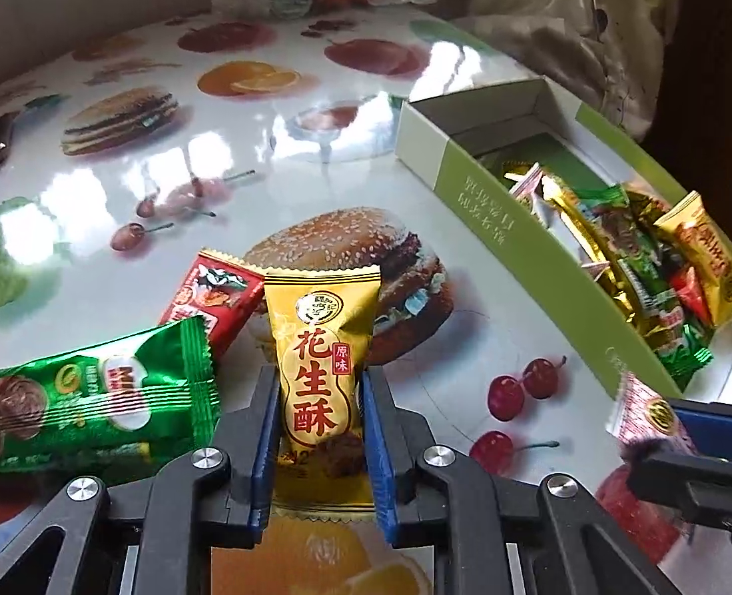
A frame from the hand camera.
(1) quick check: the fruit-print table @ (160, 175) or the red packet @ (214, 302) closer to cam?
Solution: The red packet.
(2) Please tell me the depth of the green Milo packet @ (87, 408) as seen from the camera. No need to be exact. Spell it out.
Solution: Five inches.
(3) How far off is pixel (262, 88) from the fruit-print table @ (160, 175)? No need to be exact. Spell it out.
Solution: Four inches.
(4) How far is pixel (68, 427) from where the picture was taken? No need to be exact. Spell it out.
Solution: Four inches.
